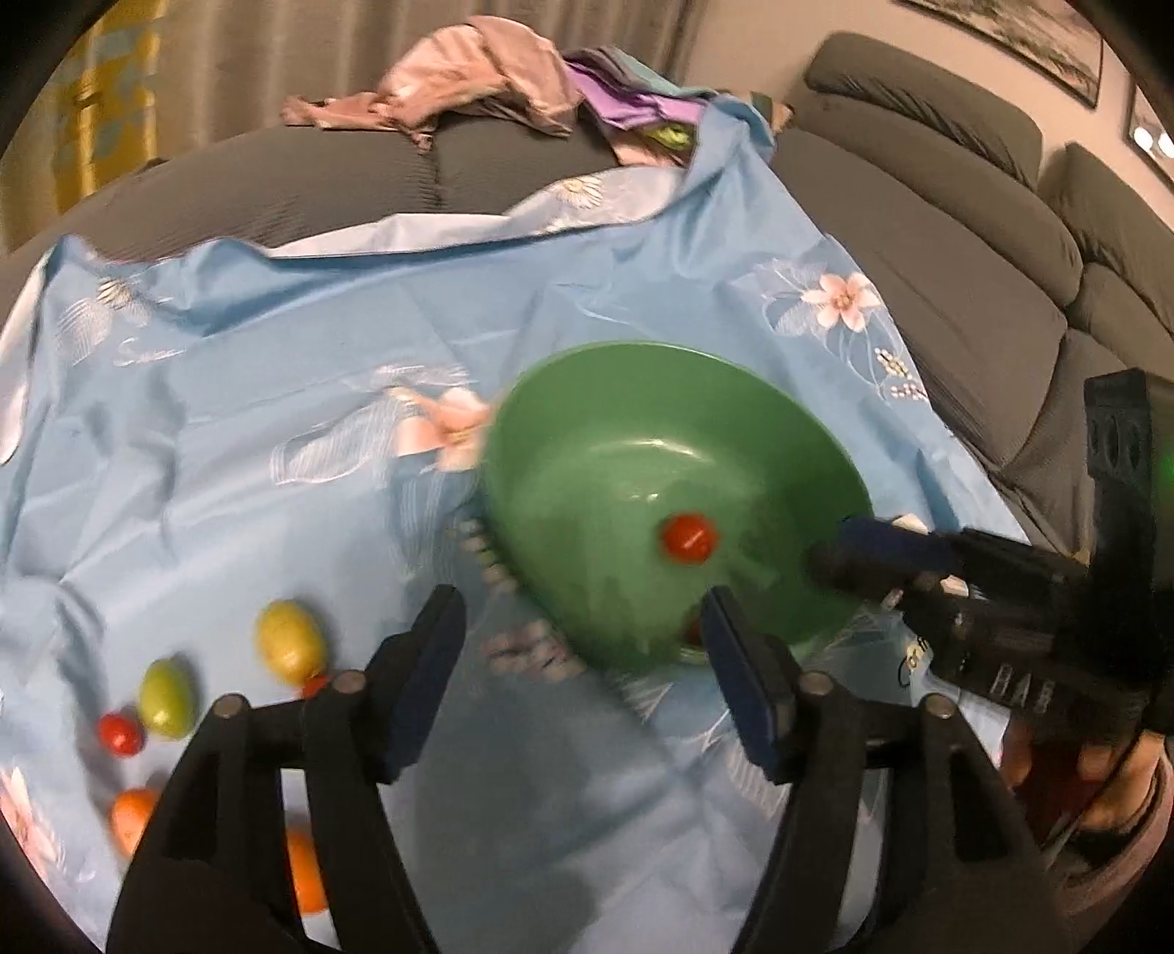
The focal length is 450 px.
- Which direction, right or left, would a robot push the blue flowered cloth at [230, 428] to get it to the green bowl at [605, 442]? Answer in JSON.
- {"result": "right"}
- To reach the green bowl at [605, 442], which way would the yellow fruit at [291, 643] need to slide across the image, right or left? Answer in JSON.
- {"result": "right"}
- If the small red fruit at [687, 534] were picked up and set down at the blue flowered cloth at [230, 428], which way would it have moved across the image: left or right? Answer in JSON.
- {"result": "left"}
- If the gripper picked up the blue flowered cloth at [230, 428], would it bring it closer to the camera or farther from the camera to place it at the yellow fruit at [291, 643]? Answer in JSON.
- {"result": "closer"}
- To drag the yellow fruit at [291, 643] across to the blue flowered cloth at [230, 428], does it go up or down in the image? Answer in JSON.
- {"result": "up"}
